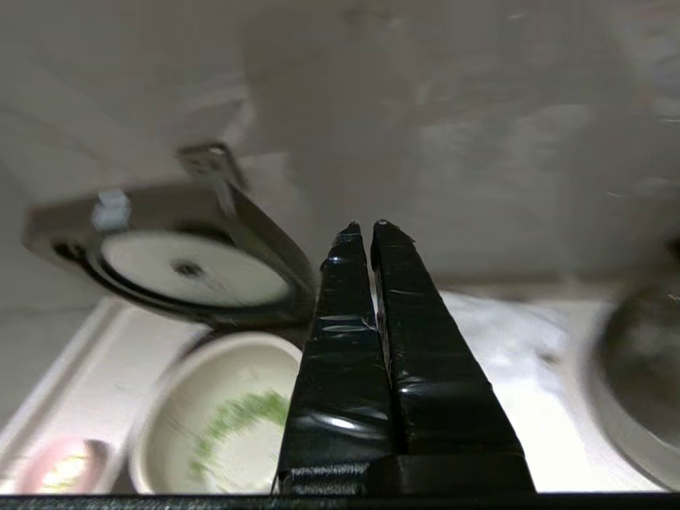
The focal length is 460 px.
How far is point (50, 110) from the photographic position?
687mm

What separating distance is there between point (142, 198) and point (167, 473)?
354mm

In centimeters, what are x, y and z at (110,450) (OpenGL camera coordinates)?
(-38.2, -32.4, -74.6)

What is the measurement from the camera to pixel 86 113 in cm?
67.6

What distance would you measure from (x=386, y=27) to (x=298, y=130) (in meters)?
0.180

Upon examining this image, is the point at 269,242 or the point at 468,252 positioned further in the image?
the point at 468,252

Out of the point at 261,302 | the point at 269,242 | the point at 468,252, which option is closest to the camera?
the point at 269,242

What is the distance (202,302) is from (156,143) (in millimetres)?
274

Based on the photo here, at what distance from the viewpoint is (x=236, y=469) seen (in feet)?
1.963

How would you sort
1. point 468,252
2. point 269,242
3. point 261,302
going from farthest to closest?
1. point 468,252
2. point 261,302
3. point 269,242

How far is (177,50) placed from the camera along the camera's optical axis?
1.875ft

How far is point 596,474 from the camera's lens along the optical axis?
522 mm

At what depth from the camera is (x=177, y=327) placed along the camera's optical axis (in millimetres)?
890

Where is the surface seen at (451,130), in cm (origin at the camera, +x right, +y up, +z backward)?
(13.8, 15.4, -56.2)

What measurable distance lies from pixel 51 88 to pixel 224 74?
284mm

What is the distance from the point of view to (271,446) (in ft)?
1.999

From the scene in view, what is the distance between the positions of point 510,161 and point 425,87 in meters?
0.145

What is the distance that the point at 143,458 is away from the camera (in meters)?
0.531

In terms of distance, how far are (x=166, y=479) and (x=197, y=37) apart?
1.769ft

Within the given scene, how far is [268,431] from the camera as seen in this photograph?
62.6cm

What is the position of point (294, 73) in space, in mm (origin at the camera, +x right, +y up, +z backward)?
(-56, 223, -557)

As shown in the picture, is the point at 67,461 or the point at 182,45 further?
the point at 67,461

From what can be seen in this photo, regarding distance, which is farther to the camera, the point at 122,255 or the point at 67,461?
the point at 67,461
